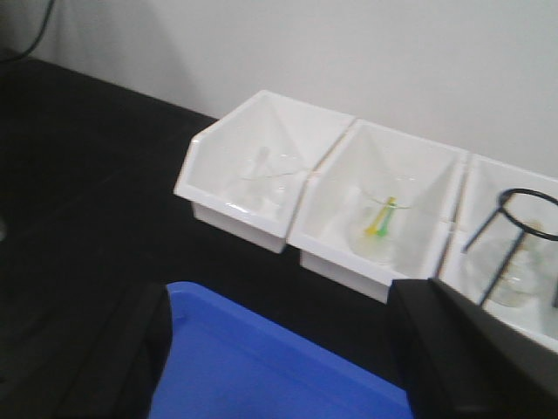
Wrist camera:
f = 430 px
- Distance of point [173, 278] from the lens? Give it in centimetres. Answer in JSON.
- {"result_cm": 52.5}
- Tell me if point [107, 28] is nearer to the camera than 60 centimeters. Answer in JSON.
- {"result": false}
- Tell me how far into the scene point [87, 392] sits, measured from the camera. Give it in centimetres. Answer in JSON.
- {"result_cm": 7.3}
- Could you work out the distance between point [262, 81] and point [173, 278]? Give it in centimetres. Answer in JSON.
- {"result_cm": 37.4}
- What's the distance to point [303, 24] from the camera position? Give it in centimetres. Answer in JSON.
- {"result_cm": 65.0}
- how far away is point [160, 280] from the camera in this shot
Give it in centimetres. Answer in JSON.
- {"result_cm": 52.0}
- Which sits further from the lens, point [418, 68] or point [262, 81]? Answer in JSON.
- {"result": "point [262, 81]"}
